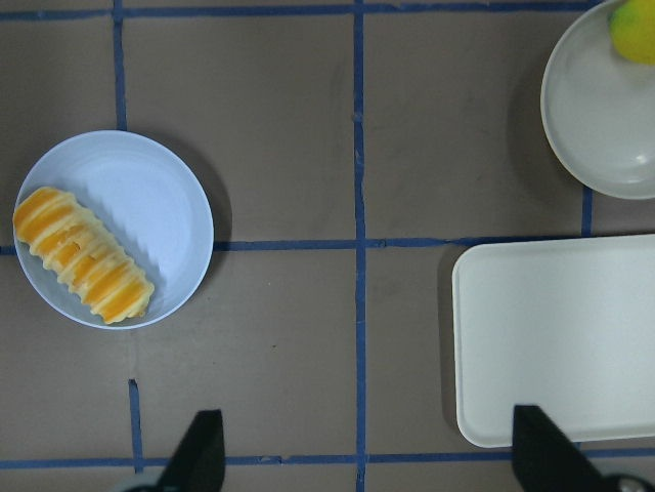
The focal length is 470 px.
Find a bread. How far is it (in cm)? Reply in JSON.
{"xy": [62, 231], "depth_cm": 45.4}
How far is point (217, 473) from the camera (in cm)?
13.8
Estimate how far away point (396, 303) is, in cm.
50.6
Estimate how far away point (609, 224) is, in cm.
49.9
